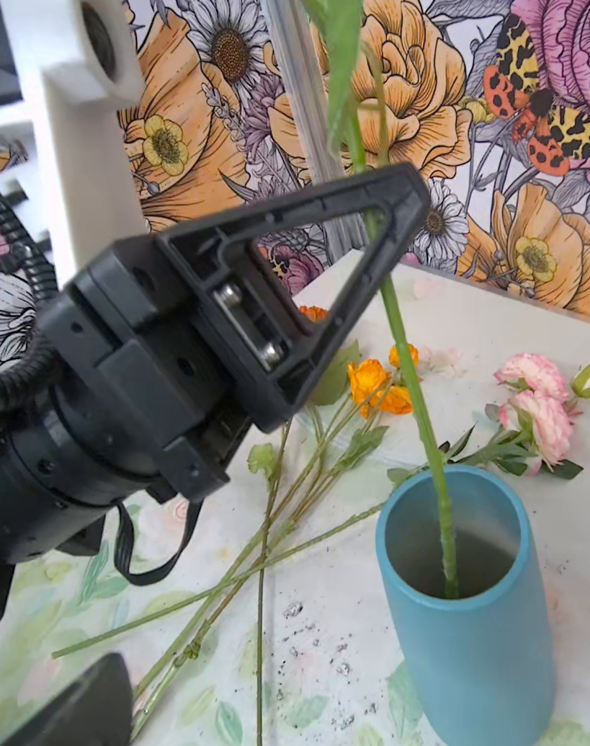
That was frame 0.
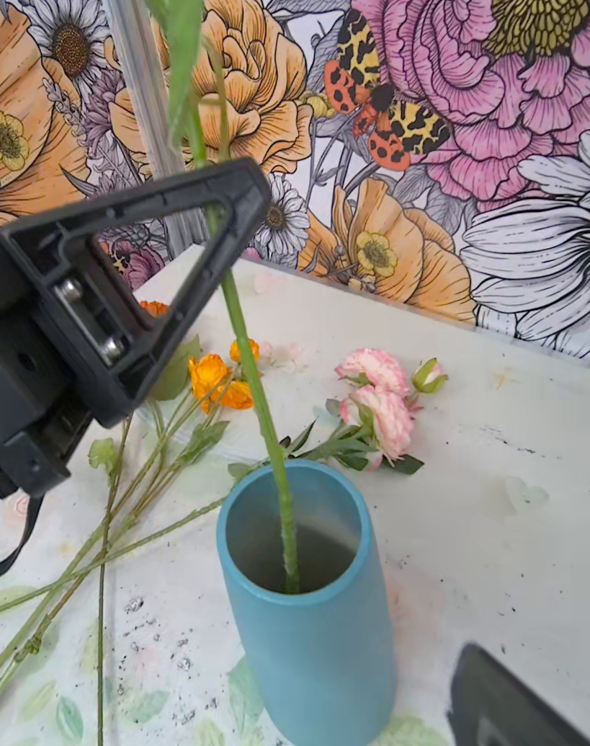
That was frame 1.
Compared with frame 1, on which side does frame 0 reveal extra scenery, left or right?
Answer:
left
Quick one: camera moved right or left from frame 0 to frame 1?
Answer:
right
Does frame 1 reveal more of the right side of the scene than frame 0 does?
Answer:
yes
